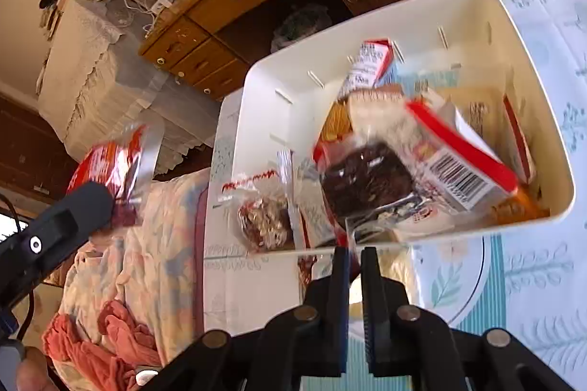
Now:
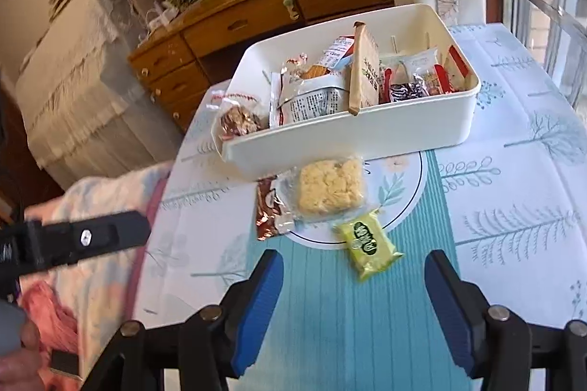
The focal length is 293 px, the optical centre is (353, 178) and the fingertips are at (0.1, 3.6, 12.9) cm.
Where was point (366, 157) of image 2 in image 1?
[418, 240]
